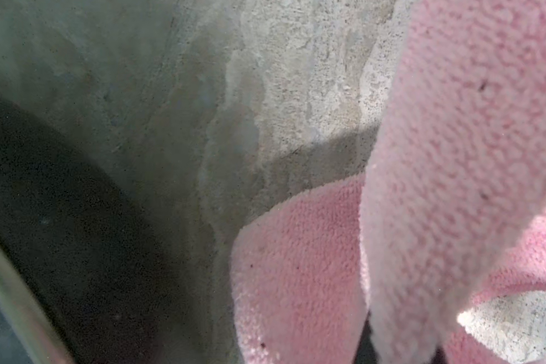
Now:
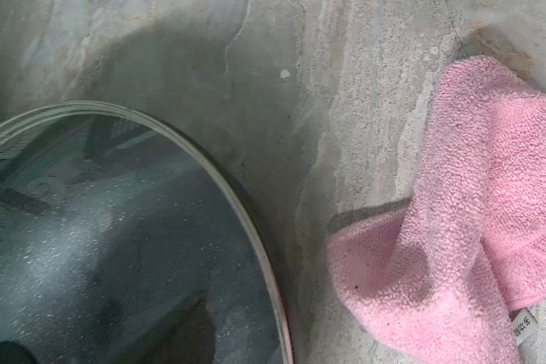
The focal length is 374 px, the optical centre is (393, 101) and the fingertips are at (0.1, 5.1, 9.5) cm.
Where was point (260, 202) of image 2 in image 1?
[140, 162]
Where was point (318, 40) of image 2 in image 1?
out of view
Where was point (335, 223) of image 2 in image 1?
[260, 197]
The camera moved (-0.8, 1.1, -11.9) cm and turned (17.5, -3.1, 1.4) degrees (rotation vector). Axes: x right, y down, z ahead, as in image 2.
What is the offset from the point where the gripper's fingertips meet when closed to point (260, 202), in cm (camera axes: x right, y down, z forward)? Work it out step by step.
Same point in image 1: (140, 162)
Lens distortion: small
Corrected for the turn = (140, 162) rotated by (-17.5, 3.1, -1.4) degrees = (147, 292)
Parallax in x = 147 - 260 = -113 px
Pixels from centre = 147 - 393 = -246 px
Depth = (focal length * move right - pixels from centre * move ahead) / parallax = (374 * (-0.8) - (-246) * (-11.9)) / (-113) = (-299.2 - 2927.4) / (-113) = -3226.6 / (-113) = 28.6 cm
Right of the camera ≈ -10.2 cm
Down from the camera ≈ 7.2 cm
From the fingertips = (right, down, depth) - fingertips = (-10.2, 7.2, 28.6) - (0.1, 5.1, 9.5) = (-10.3, 2.1, 19.1) cm
Between the fingers? no
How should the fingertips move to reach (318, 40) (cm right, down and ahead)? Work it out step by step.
Same point in image 1: out of view, so can't triangulate
Estimated depth ≈ 30.0 cm
Right of the camera ≈ -6.0 cm
Down from the camera ≈ -4.6 cm
From the fingertips = (right, down, depth) - fingertips = (-6.0, -4.6, 30.0) - (0.1, 5.1, 9.5) = (-6.1, -9.7, 20.5) cm
Between the fingers? no
